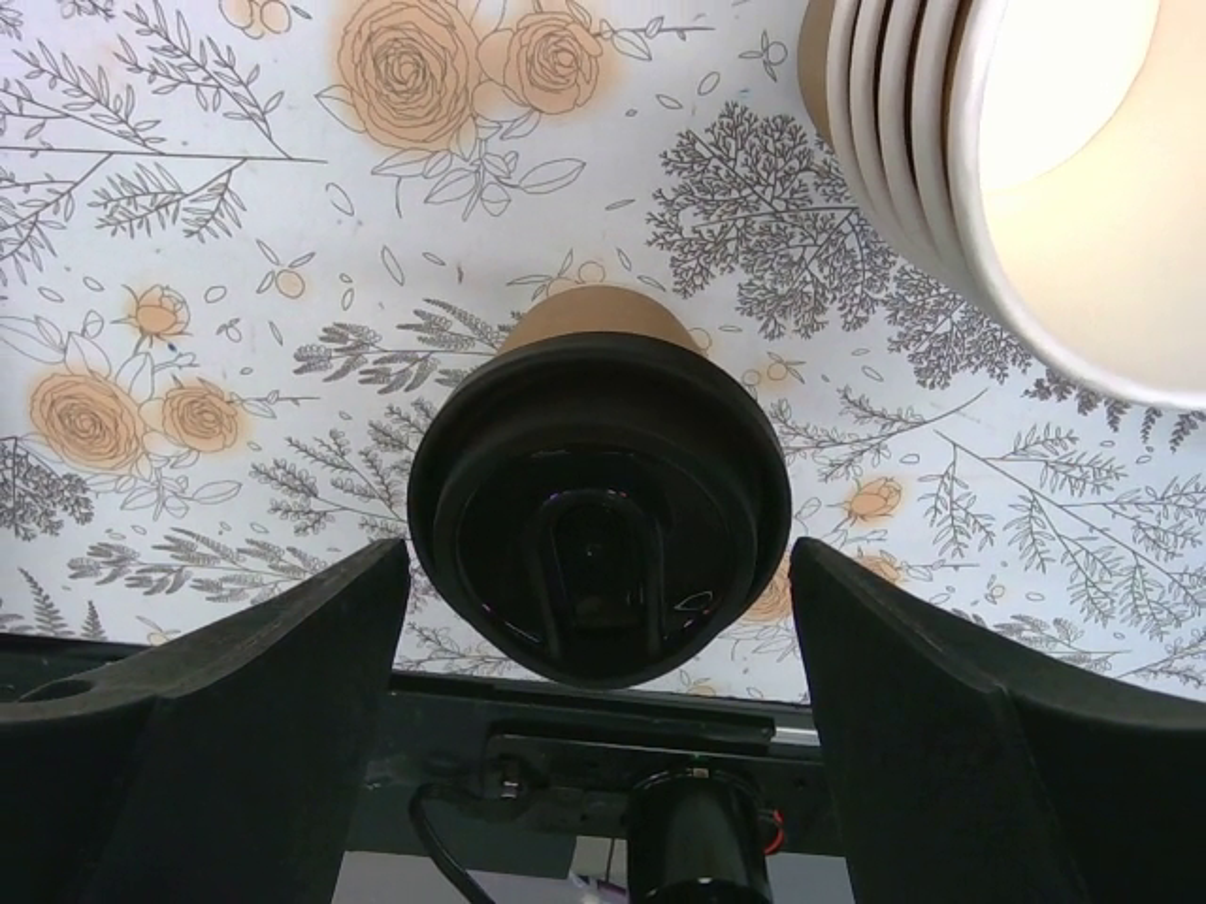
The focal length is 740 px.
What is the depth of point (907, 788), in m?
0.09
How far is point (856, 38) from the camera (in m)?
0.12
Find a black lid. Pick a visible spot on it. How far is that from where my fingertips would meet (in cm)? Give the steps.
Where the fingertips would meet: pixel (596, 555), depth ≈ 14.9 cm
Black lid: pixel (600, 500), depth ≈ 14.7 cm
Forward = object depth - fingertip depth = 14.7 - 14.9 = -0.2 cm
Right of the fingertips ≈ 0.1 cm
Down from the fingertips ≈ -1.1 cm
Distance = sqrt(forward^2 + right^2 + down^2) = sqrt((-0.2)^2 + 0.1^2 + (-1.1)^2) = 1.1 cm
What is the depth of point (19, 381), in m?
0.26
